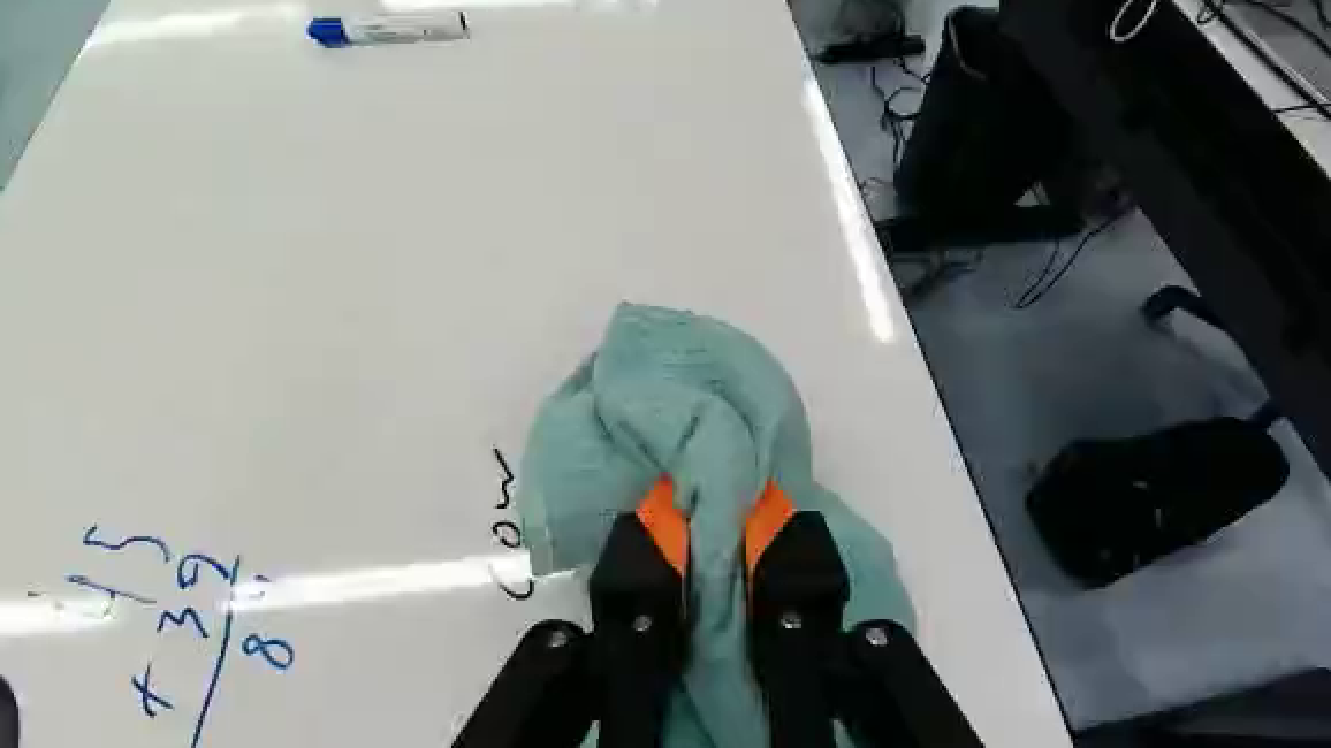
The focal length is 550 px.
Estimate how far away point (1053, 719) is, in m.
0.245
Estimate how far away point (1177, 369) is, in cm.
125.4
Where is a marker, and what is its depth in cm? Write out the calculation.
Location: (381, 28)
Edges: (307, 34), (466, 26)
Apparent size = sqrt((466 - 307)^2 + (34 - 26)^2) = 159 px
Actual size ≈ 12.3 cm
Distance from the camera = focal length * actual size / apparent size = 550 * 12.3 / 159 = 42.5 cm
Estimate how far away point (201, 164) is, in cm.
37.7
